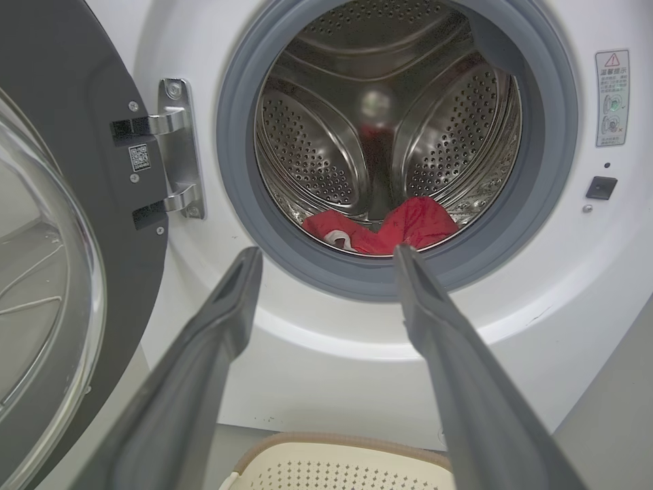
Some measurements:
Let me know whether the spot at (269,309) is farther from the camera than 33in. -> no
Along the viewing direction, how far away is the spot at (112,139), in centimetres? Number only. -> 25.7
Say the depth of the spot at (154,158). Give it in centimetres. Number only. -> 29.4
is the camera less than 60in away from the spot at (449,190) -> yes
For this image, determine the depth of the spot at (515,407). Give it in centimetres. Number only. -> 5.6
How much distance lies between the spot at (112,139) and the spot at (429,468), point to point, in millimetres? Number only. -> 495
